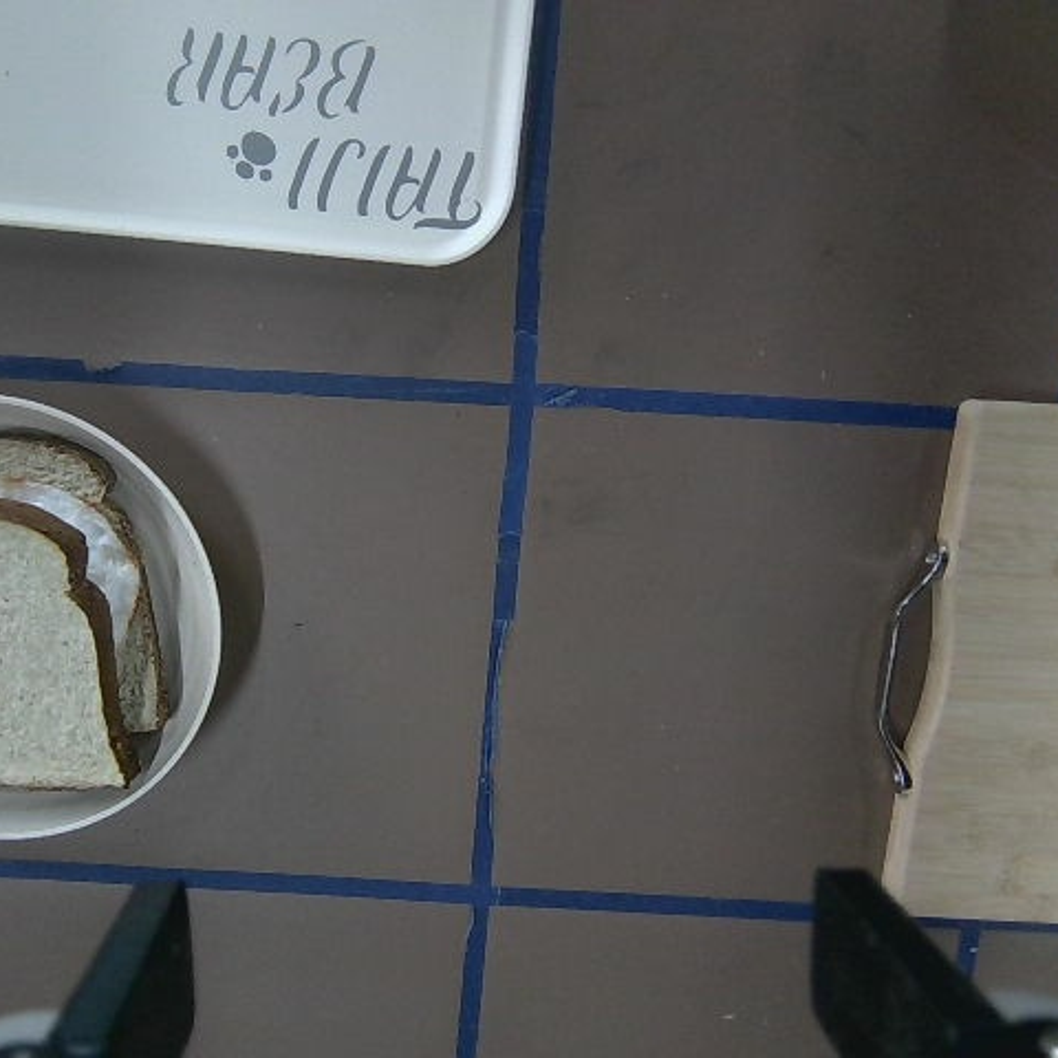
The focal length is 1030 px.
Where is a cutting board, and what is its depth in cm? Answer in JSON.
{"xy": [1003, 832], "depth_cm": 46.4}
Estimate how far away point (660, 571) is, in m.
0.457
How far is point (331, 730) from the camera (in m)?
0.474
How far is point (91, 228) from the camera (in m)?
0.420
